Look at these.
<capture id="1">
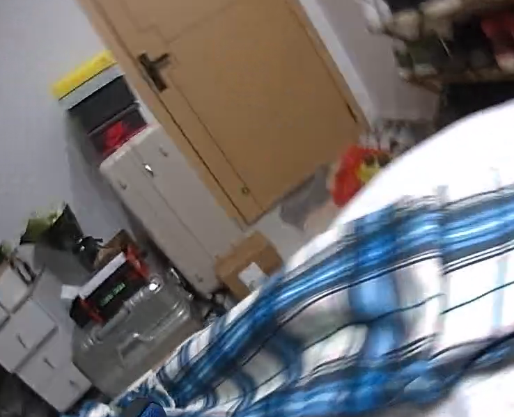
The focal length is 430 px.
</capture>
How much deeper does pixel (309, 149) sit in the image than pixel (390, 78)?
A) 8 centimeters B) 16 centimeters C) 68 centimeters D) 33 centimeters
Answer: D
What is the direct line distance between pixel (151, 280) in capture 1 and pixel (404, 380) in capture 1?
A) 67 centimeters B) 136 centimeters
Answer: B
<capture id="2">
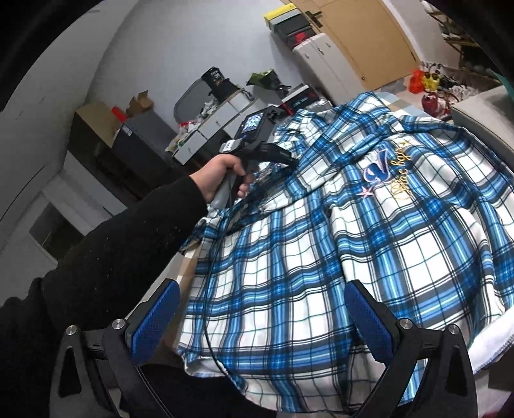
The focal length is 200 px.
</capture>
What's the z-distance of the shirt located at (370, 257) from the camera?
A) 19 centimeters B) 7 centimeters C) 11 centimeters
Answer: A
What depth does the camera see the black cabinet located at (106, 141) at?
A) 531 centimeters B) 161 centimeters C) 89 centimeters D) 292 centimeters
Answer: B
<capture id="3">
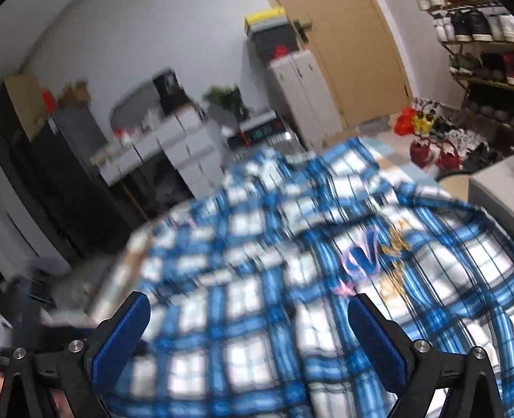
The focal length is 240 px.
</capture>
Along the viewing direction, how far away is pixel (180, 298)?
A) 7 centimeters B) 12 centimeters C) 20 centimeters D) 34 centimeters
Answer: D
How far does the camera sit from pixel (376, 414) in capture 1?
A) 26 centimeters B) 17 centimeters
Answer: B
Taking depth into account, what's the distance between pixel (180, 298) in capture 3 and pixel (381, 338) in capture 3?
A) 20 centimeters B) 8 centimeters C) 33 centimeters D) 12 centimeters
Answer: C
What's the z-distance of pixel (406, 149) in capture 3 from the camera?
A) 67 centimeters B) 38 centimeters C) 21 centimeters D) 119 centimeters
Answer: D
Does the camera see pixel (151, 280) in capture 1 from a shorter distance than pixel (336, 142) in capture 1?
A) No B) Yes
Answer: B
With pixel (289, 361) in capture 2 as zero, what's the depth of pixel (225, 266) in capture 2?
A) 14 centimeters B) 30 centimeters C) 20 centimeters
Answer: C
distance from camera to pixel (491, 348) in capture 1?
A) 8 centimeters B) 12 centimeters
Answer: B
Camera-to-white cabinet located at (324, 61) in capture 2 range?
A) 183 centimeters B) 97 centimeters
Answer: B
